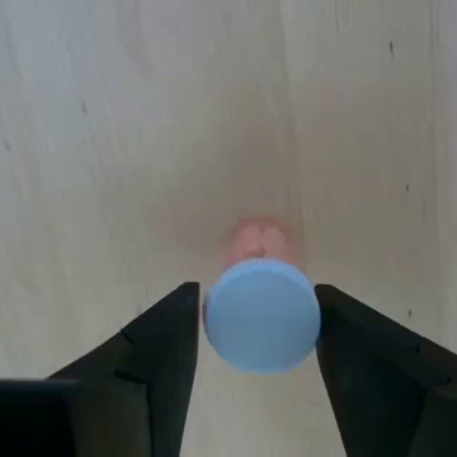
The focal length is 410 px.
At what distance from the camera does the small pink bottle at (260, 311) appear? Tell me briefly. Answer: It's about 9.1 centimetres away.
